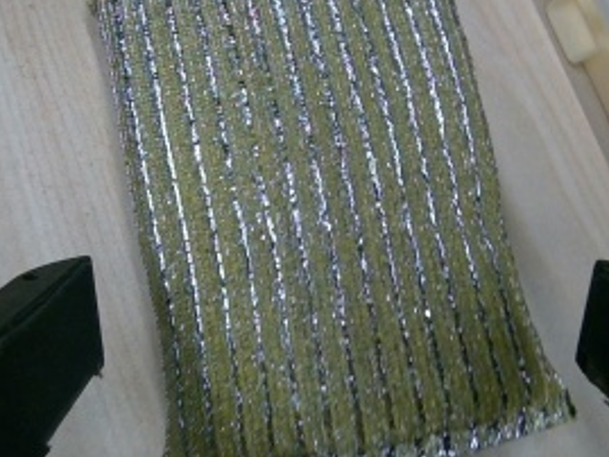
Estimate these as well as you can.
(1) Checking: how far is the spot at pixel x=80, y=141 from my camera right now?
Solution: 127 millimetres.
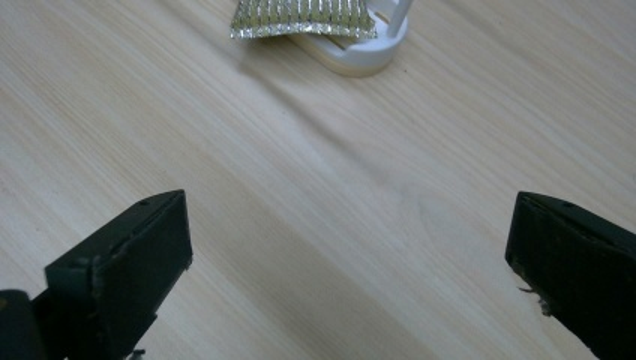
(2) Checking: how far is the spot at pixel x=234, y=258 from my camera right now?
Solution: 182 millimetres.
